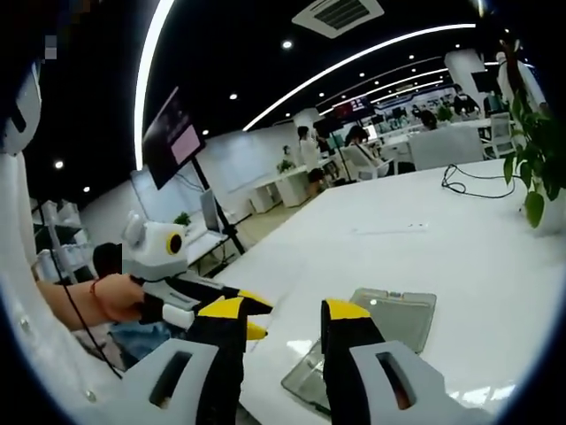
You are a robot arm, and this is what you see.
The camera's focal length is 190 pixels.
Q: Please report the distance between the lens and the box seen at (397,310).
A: about 24.5 cm
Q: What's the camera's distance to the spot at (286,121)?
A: about 619.7 cm
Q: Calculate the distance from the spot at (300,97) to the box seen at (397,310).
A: about 604.5 cm
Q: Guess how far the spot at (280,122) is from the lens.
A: about 617.4 cm
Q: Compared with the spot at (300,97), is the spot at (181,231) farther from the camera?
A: no
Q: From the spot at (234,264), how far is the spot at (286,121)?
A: about 652.6 cm
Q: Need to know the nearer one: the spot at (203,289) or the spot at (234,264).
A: the spot at (203,289)
